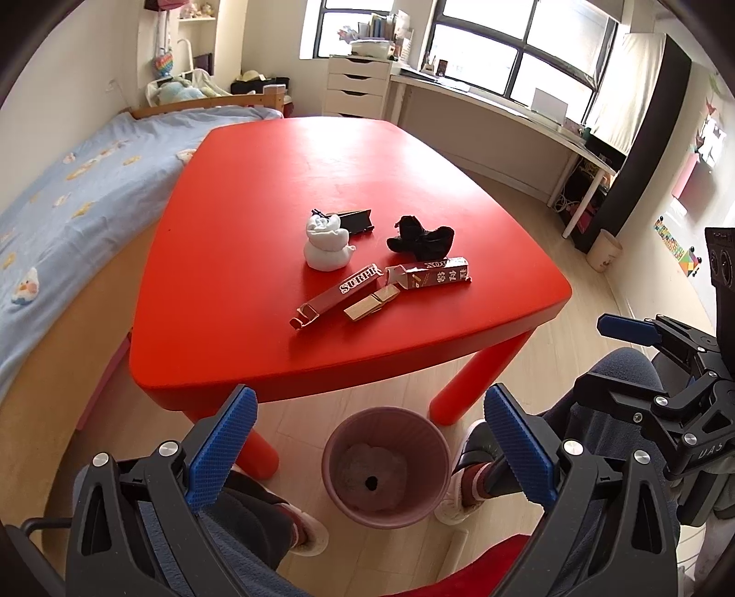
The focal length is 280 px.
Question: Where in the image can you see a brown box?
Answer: (430, 274)

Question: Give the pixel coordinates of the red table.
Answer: (257, 207)

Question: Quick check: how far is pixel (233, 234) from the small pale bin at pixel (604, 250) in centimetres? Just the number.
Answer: 186.9

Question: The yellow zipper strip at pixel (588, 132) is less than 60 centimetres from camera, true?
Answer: not in frame

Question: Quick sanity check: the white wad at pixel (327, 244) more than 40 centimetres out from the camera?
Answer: no

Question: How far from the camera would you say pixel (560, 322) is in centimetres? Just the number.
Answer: 97.9

